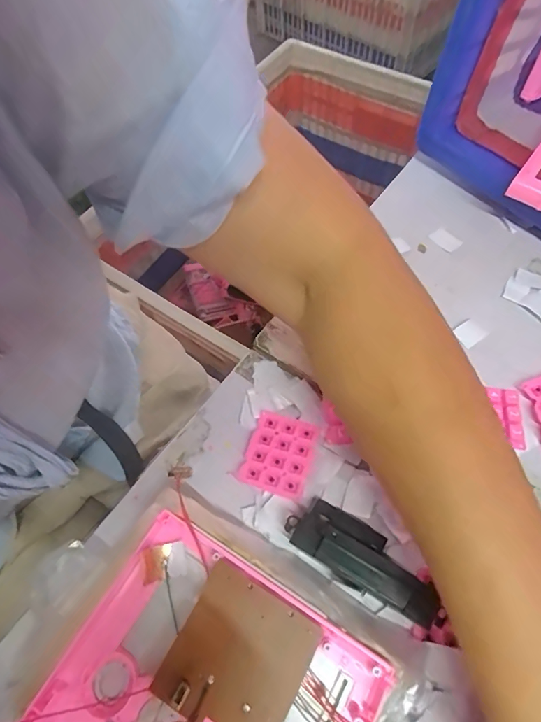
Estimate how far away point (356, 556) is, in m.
0.26
